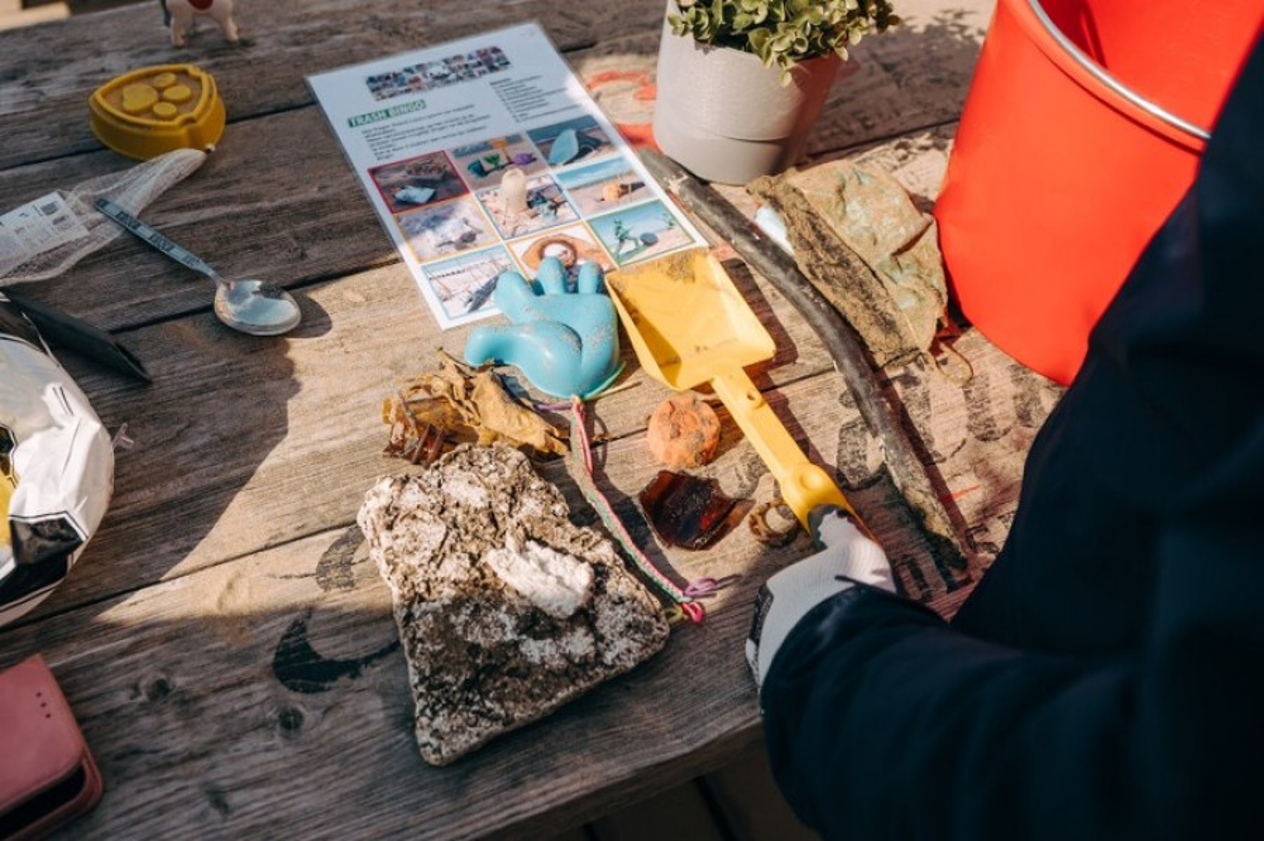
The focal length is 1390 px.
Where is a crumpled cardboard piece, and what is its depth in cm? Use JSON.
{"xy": [864, 252], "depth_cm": 96.4}
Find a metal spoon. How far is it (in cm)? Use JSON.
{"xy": [228, 294], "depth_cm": 91.6}
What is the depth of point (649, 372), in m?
0.909
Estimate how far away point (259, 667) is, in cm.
78.2
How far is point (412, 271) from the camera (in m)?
0.965
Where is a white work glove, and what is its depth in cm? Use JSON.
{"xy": [813, 583], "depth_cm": 78.5}
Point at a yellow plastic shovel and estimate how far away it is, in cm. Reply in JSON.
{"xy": [714, 353], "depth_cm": 91.3}
